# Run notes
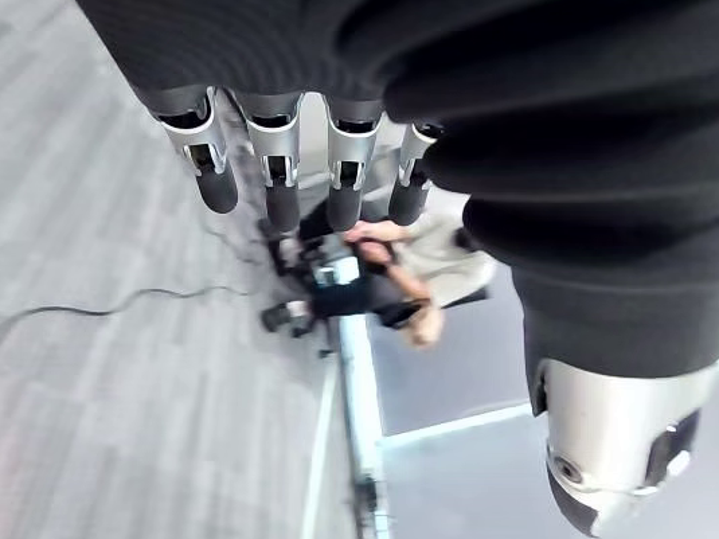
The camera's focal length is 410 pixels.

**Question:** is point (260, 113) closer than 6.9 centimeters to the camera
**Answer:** no

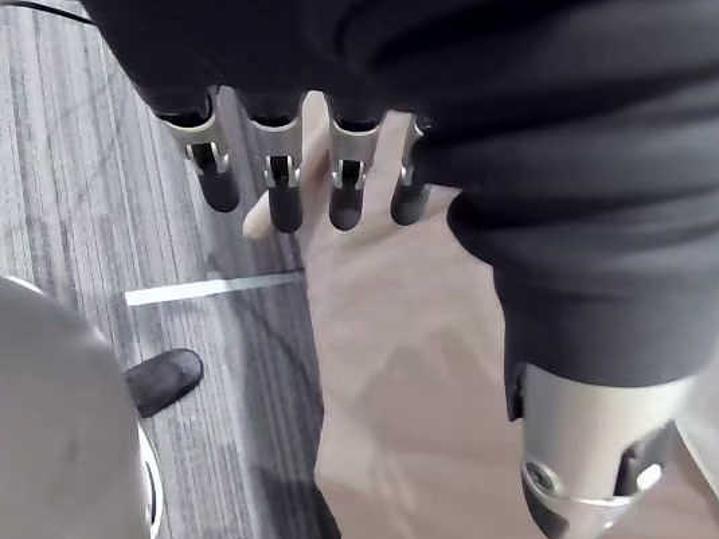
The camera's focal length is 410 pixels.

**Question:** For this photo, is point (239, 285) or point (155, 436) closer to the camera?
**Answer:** point (155, 436)

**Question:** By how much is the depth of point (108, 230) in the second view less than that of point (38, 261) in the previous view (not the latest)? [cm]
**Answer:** 13.0 centimeters

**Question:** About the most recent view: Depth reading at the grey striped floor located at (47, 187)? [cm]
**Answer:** 57.4 centimeters

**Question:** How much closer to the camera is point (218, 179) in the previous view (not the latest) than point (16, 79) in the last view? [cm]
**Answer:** 43.1 centimeters

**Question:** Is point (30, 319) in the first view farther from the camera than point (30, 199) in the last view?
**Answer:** yes

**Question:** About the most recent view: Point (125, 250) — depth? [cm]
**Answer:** 59.2 centimeters

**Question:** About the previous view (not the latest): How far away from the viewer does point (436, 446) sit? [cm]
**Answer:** 188.2 centimeters

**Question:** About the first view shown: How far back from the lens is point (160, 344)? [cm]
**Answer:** 90.4 centimeters

